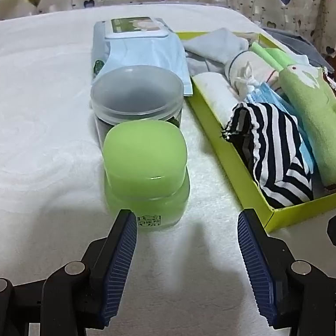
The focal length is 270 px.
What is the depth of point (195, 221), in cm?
18.4
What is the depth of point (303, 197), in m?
0.17
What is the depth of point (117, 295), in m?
0.08
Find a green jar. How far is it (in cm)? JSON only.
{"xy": [145, 175], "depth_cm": 13.8}
